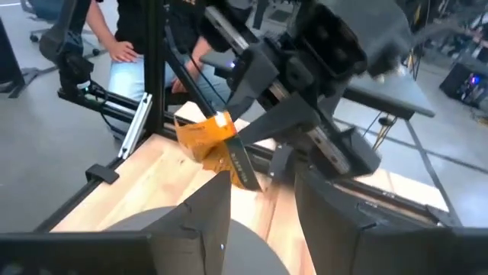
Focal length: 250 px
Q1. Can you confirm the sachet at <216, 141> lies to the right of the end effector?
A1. Nope.

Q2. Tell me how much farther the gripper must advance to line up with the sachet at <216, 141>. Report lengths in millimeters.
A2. Roughly 22 millimeters.

